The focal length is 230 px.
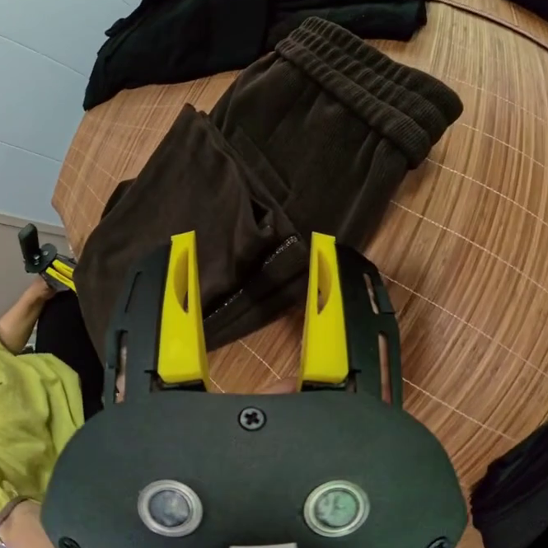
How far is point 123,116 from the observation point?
0.445 meters

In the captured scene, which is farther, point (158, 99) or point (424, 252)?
point (158, 99)

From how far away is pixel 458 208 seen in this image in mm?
161

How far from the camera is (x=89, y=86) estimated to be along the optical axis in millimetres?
482

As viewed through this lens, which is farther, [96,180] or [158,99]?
[96,180]

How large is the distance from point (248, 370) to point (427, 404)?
187 millimetres

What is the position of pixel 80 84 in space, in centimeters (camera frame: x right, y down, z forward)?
(-118.6, -112.2, 74.8)

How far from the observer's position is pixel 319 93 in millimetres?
151

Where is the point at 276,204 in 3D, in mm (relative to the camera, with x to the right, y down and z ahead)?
(2, -58, 184)

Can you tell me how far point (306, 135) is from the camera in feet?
0.541

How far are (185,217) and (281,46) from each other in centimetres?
22.0

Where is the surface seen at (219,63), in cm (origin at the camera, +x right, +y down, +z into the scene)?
(-8.6, -34.7, 26.8)

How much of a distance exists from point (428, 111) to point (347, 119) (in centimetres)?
6.0

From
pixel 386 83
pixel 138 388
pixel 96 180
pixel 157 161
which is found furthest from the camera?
pixel 96 180

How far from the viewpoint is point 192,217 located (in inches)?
9.35

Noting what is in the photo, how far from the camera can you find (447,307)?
0.166 metres

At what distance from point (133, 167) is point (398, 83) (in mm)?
478

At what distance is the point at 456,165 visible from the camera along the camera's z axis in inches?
6.23

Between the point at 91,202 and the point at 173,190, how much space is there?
436 millimetres

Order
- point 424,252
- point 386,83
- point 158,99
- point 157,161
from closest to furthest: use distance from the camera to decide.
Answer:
point 386,83, point 424,252, point 157,161, point 158,99

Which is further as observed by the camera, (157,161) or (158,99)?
(158,99)

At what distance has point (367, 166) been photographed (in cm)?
14.1

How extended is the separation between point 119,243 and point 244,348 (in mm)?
266
